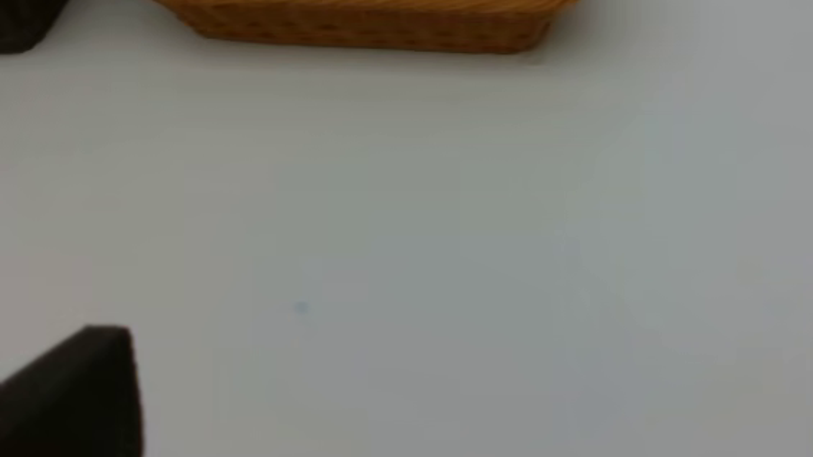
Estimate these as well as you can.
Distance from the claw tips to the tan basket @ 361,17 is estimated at 430mm.
